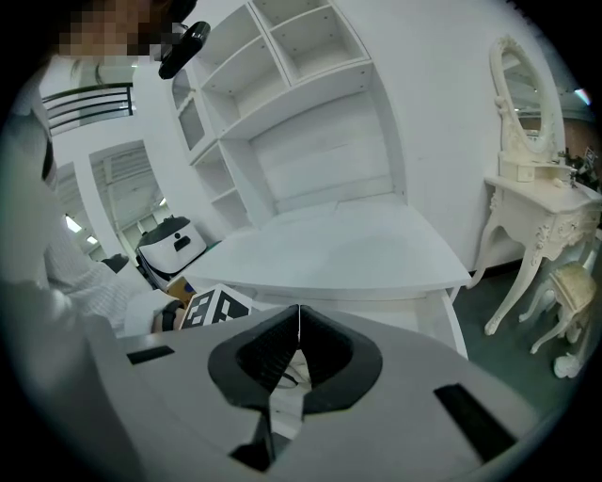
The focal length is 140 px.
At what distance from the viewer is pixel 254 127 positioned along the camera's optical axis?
584mm

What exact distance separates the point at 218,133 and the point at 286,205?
0.547 meters

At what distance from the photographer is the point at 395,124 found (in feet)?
1.078

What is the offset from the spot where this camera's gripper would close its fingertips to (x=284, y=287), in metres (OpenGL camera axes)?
(-0.026, -0.056, -0.200)

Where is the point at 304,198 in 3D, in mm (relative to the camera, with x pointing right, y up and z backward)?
(29, 237, -807)

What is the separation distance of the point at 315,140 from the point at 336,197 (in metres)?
0.315

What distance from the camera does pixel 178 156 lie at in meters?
1.028

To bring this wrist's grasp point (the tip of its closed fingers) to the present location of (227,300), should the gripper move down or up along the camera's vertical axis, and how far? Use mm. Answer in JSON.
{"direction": "down", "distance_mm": 21}

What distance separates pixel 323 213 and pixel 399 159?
14.97 inches

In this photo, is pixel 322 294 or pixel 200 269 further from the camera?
pixel 200 269

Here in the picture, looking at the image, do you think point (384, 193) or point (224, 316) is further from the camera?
point (384, 193)

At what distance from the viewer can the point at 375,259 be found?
28.2cm

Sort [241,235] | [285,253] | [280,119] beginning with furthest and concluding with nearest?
1. [241,235]
2. [280,119]
3. [285,253]

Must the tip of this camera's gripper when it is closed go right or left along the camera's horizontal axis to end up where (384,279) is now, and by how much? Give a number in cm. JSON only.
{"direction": "right", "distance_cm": 16.0}

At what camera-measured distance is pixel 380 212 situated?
47.0 centimetres

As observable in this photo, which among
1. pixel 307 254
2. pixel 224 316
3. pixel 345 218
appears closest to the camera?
pixel 224 316

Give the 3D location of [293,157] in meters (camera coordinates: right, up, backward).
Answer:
(-0.035, 0.447, -0.718)

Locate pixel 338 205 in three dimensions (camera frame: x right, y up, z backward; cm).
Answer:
(19.3, 16.6, -68.3)

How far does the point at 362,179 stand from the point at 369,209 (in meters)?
0.228

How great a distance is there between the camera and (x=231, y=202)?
87.9cm

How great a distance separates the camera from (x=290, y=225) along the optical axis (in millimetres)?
654

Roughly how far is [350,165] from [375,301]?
620mm

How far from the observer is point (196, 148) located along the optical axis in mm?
584

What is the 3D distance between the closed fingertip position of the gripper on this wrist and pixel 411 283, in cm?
21.6

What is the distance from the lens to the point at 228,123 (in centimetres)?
58.8

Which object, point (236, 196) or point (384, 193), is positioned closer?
point (384, 193)

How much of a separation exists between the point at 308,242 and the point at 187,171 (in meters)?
1.408
